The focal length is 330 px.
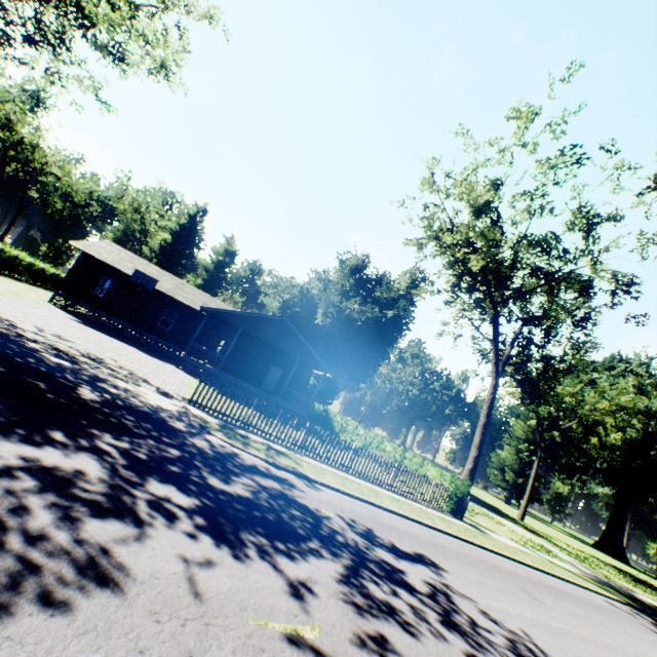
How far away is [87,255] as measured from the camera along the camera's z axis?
82.0 feet

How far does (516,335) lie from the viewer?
75.6 feet

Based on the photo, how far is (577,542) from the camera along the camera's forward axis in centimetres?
5084

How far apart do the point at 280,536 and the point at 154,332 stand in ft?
81.5

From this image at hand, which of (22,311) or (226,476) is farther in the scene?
(22,311)

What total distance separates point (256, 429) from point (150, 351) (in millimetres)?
14789

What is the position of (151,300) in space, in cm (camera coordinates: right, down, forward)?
(-1429, -228, 2650)

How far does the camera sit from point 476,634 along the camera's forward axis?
18.5ft

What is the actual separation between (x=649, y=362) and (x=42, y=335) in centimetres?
8436

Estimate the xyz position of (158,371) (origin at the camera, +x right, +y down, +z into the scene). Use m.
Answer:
(-9.00, 2.26, 17.41)

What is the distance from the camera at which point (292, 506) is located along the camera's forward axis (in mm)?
7422

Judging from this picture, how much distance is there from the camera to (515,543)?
17.7m

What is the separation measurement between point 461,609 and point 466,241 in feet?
61.6

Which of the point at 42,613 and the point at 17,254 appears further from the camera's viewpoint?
the point at 17,254

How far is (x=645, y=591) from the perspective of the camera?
26.0 meters

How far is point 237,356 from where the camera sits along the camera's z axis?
28.8 metres

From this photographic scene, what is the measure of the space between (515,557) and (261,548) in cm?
1380

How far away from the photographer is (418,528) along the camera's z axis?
11.2 m

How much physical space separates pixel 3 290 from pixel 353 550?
79.5ft

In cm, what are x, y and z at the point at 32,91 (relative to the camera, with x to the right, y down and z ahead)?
(-7066, -5645, 7838)

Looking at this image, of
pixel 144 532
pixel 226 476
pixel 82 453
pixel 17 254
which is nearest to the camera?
pixel 144 532

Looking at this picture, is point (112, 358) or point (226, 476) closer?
point (226, 476)

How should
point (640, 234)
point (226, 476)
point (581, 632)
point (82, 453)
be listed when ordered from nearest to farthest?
point (82, 453) < point (226, 476) < point (581, 632) < point (640, 234)
